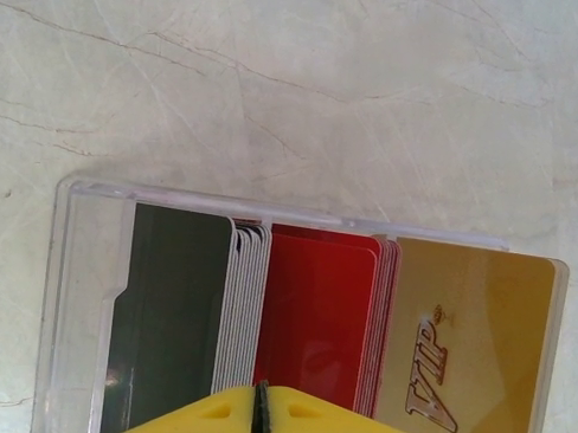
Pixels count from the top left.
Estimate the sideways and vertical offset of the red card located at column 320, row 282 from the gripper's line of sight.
right 0.016 m, up 0.009 m
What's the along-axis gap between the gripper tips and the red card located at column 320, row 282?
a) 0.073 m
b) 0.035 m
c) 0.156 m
b)
